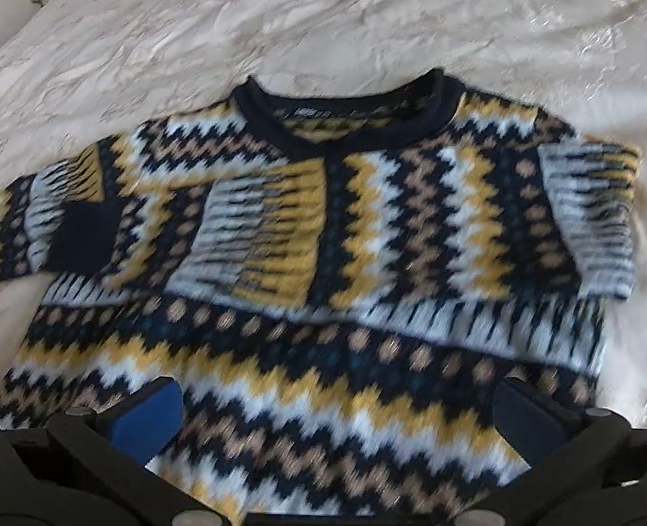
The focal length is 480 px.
Of the spot at <269, 299> and the spot at <69, 105>, the lower depth value goes to the spot at <269, 299>.
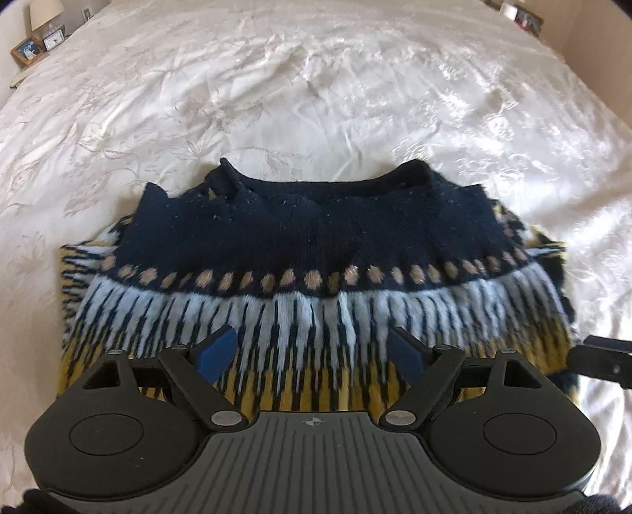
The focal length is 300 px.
Of the folded knit sweater at <316, 253> and the white bedspread at <316, 99>, the lower depth value goes to the folded knit sweater.
